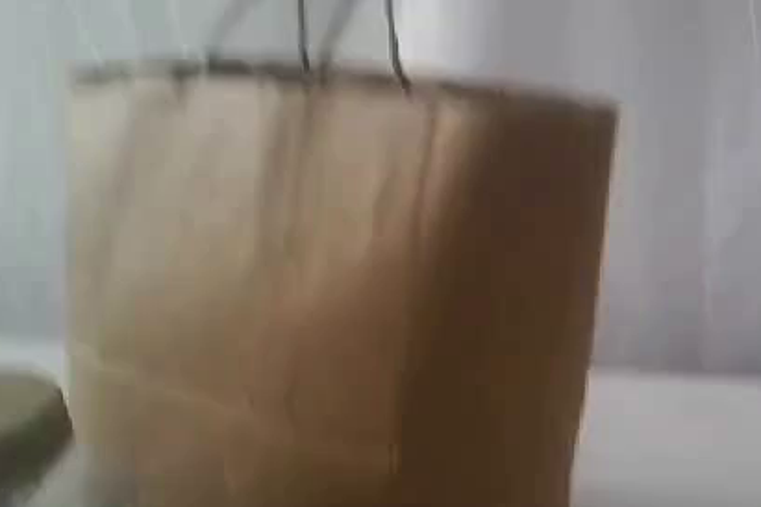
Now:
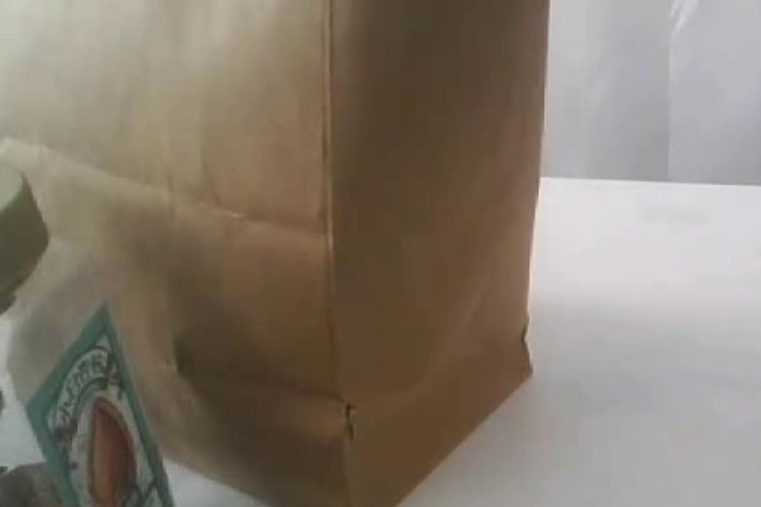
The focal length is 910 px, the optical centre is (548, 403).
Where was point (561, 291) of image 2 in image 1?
[601, 477]
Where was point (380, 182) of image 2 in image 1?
[435, 400]
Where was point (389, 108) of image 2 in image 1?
[445, 338]
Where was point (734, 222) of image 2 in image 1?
out of view
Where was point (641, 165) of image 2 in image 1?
[676, 357]
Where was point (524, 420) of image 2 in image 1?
out of view
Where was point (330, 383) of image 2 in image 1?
out of view
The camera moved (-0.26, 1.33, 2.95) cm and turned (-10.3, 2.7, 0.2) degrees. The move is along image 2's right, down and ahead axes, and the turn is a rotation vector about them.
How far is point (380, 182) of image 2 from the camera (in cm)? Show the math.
In image 1: (435, 400)
Lens distortion: small
Without the rotation = (435, 400) rotated by (10.3, -2.7, -0.2) degrees = (388, 234)
Disparity in y = 234 - 182 = 52 px
Pixels from centre = 234 - 403 = -169 px
Depth = (focal length × move down - pixels from centre × move ahead) / disparity = (910 × 1.33 - (-169) × 2.95) / 52 = (1210.3 - (-498.55)) / 52 = 1708.85 / 52 = 32.9 cm
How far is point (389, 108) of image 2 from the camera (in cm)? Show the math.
In image 1: (445, 338)
Lens distortion: small
Without the rotation = (445, 338) rotated by (10.3, -2.7, -0.2) degrees = (397, 169)
Disparity in y = 169 - 108 = 61 px
Pixels from centre = 169 - 403 = -234 px
Depth = (focal length × move down - pixels from centre × move ahead) / disparity = (910 × 1.33 - (-234) × 2.95) / 61 = (1210.3 - (-690.3)) / 61 = 1900.6 / 61 = 31.2 cm
